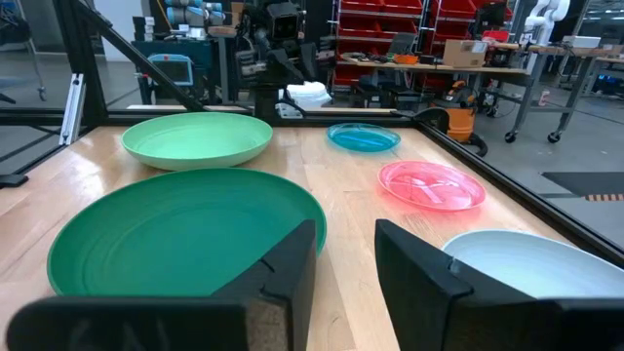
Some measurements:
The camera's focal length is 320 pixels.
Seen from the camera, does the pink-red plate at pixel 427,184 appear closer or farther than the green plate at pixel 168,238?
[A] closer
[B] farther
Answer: [B] farther
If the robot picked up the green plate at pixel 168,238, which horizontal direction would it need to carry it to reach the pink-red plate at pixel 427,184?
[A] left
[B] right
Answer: [B] right
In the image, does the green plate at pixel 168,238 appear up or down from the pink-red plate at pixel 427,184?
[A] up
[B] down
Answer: [B] down
